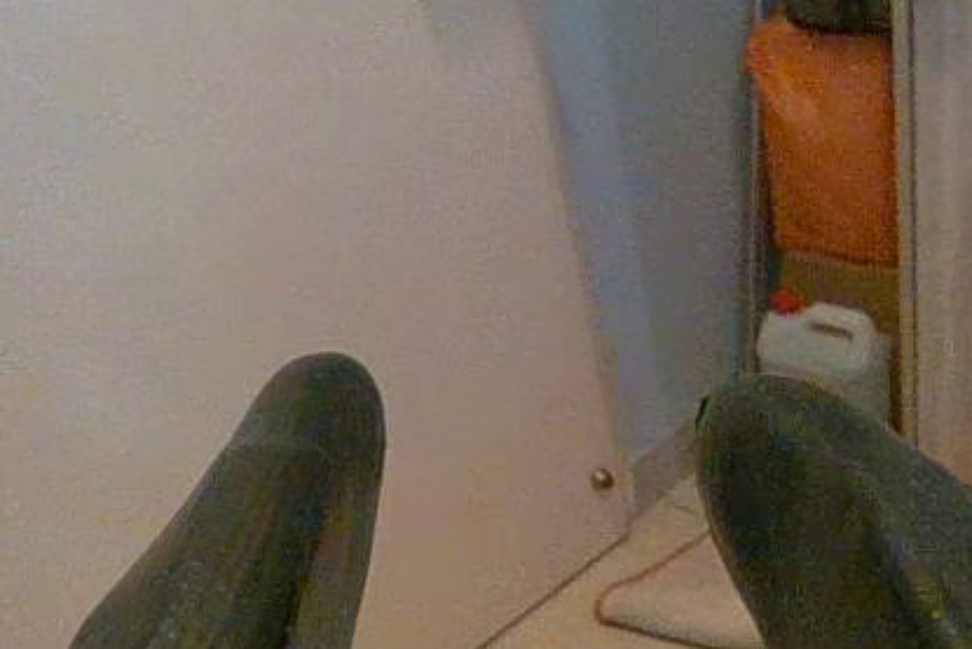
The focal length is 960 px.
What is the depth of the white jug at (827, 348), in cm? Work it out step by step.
Actual size ~ 17.2 cm
Edges: (765, 321), (889, 375)
Size in pixels = sqrt((889 - 765)**2 + (375 - 321)**2) = 135 px
Depth = focal length * actual size / size in pixels = 960 * 17.2 / 135 = 122.3 cm
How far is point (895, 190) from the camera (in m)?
1.052
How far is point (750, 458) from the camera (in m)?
0.090
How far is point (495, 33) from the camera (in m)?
0.990
